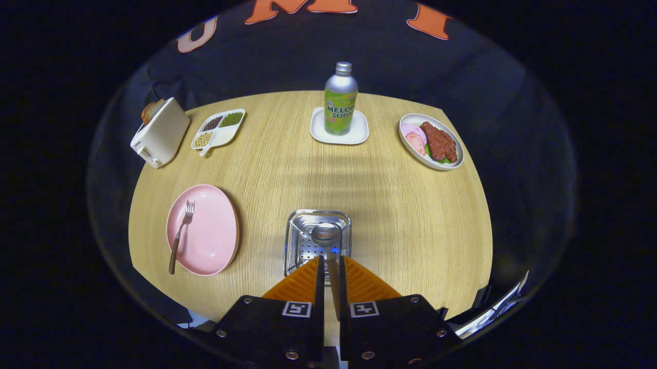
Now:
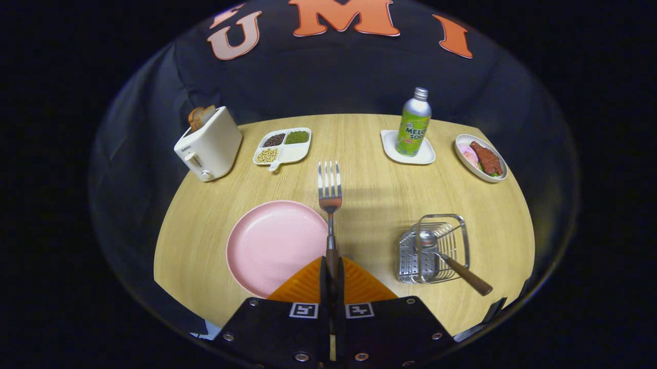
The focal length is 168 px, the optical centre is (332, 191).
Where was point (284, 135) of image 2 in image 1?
[221, 118]
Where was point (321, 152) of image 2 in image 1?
[249, 133]
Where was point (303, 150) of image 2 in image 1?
[232, 132]
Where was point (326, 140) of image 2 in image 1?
[258, 120]
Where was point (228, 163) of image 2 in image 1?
[173, 149]
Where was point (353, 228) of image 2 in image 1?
[261, 211]
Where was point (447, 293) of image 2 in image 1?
hidden
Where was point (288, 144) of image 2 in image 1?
[222, 127]
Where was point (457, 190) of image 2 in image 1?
[386, 175]
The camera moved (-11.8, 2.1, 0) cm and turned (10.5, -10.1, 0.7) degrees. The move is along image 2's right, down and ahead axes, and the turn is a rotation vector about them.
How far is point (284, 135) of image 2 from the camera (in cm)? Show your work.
In image 1: (221, 118)
Lens distortion: too large to triangulate
Depth ≈ 48.9 cm
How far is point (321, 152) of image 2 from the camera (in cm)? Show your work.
In image 1: (249, 133)
Lens distortion: too large to triangulate
Depth ≈ 43.6 cm
